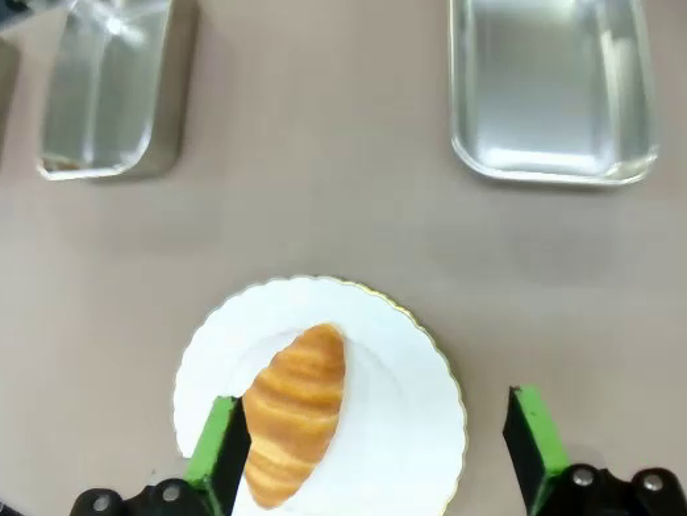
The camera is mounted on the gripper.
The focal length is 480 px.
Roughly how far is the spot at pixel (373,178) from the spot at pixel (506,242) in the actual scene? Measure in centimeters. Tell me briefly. 10.2 centimeters
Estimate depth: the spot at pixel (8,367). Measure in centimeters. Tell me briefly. Depth: 42.0 centimeters.
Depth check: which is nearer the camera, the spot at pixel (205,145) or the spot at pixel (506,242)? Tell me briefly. The spot at pixel (506,242), by the look of it.
